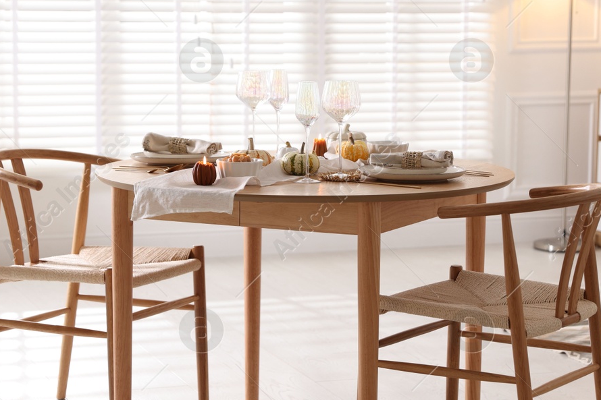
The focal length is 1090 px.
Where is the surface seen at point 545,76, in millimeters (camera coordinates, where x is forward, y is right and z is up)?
(5738, 1301, 657)

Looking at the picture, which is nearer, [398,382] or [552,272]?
[398,382]

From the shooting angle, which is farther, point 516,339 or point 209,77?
point 209,77

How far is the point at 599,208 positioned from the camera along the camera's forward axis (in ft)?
8.18

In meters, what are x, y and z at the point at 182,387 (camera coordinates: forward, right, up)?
(3.38, -0.36, -0.58)

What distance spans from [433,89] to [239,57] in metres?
1.02

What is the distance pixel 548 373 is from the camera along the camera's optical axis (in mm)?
3483

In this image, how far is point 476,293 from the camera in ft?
8.69

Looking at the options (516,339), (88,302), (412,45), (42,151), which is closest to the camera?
(516,339)

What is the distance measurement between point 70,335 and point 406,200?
3.51 feet

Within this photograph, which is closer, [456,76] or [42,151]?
[42,151]

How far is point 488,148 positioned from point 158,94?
5.76 ft

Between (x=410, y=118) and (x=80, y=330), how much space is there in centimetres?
306

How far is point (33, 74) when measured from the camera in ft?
16.8

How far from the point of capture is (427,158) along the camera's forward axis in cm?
262

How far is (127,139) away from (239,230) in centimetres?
71

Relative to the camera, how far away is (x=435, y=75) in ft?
18.4

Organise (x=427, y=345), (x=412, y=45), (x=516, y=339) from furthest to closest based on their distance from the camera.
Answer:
(x=412, y=45)
(x=427, y=345)
(x=516, y=339)

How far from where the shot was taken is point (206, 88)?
5309 millimetres

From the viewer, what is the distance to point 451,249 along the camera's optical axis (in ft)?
18.4

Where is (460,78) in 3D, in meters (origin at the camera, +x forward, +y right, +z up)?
(5.62, 0.83, 0.63)

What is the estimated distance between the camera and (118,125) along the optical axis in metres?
5.25

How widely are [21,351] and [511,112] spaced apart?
301 centimetres
